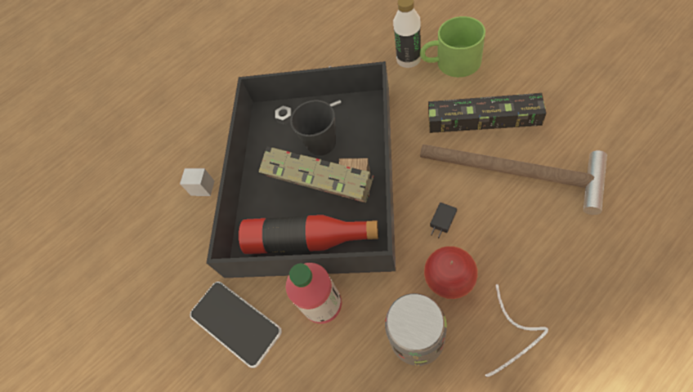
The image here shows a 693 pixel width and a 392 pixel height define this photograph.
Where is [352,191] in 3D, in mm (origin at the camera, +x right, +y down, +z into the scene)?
(10, -7, 746)

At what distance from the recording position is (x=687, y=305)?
660 mm

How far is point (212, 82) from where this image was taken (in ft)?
3.40

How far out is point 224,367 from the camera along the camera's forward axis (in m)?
0.72

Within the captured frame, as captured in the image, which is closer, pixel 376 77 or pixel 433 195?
pixel 433 195

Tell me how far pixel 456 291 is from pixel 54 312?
70.8 cm

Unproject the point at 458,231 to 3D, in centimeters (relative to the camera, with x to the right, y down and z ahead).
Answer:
(19.0, 6.0, 77.0)

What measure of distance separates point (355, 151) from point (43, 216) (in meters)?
0.65

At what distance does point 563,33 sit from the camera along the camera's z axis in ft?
3.09

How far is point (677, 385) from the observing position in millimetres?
615

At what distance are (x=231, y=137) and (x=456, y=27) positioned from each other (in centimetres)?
50.2

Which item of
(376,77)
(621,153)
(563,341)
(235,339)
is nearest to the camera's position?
(563,341)

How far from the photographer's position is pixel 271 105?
0.97 meters

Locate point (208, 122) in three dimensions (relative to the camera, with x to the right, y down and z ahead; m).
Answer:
(-0.296, -0.157, 0.981)

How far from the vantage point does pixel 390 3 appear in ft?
3.51

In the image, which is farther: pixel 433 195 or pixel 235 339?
pixel 433 195

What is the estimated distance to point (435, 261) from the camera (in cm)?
68.0

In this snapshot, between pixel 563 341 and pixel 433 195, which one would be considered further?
pixel 433 195

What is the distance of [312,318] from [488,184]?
1.249 feet

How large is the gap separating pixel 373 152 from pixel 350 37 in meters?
0.33

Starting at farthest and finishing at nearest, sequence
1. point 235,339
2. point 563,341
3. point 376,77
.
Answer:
point 376,77
point 235,339
point 563,341

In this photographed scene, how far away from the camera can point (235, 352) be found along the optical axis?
2.377 feet

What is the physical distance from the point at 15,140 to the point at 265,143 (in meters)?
0.61
